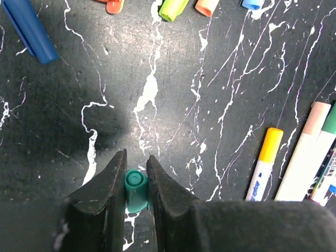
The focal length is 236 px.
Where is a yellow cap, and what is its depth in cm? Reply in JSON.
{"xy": [270, 140], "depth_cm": 20.4}
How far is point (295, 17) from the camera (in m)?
0.18
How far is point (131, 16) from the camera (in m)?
0.15
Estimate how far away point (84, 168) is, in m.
0.18
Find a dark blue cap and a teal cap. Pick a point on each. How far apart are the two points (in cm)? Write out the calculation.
Dark blue cap: at (28, 24), depth ≈ 12.7 cm
Teal cap: at (136, 190), depth ≈ 12.4 cm
Gap in the image plane ≈ 10.7 cm
Depth gap = 12.7 − 12.4 = 0.3 cm
Distance = √(gap in the image plane² + depth gap²) = √(10.7² + 0.3²) = 10.7 cm
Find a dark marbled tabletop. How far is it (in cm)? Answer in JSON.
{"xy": [72, 102], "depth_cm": 15.7}
